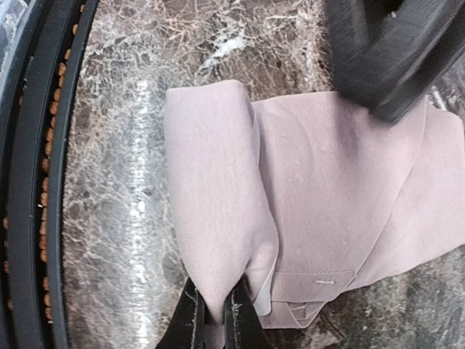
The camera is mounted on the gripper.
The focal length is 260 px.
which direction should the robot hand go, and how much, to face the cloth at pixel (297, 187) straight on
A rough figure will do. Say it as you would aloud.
three centimetres to the right, then three centimetres up

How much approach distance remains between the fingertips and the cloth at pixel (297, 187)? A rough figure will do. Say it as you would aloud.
three centimetres

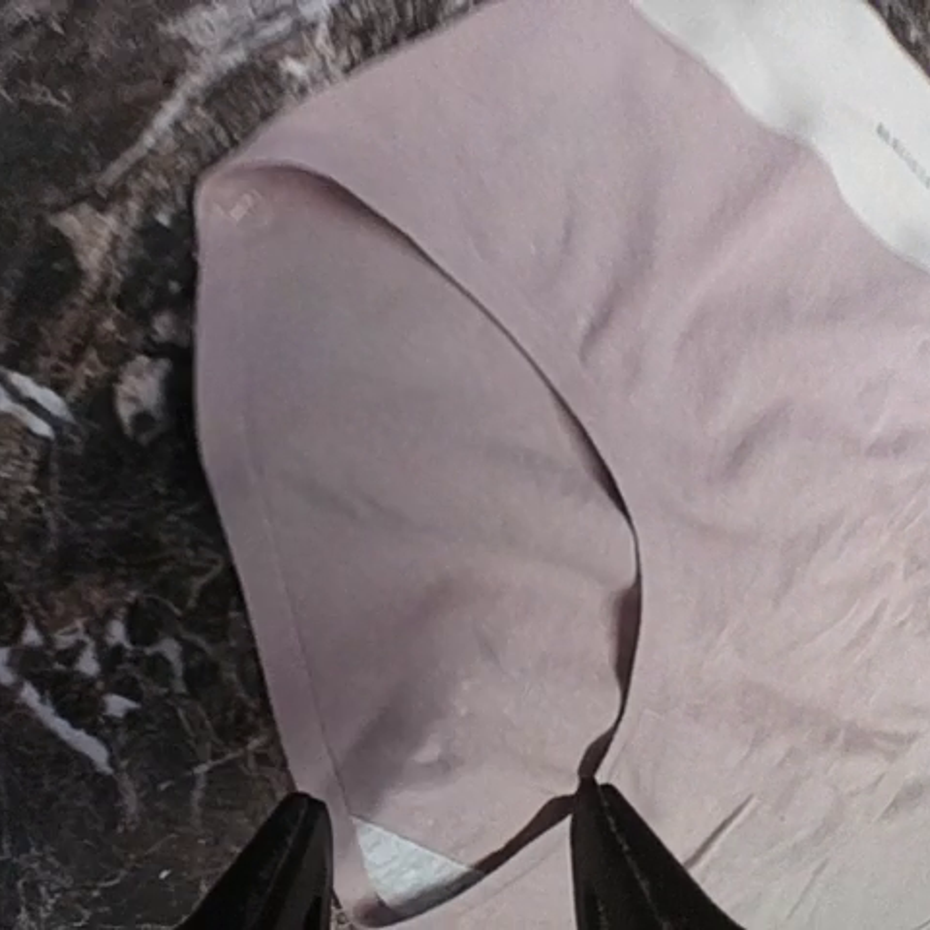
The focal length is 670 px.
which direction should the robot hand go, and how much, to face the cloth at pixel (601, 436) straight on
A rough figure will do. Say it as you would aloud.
three centimetres to the right, then four centimetres up

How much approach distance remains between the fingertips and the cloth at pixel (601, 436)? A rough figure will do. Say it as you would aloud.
six centimetres

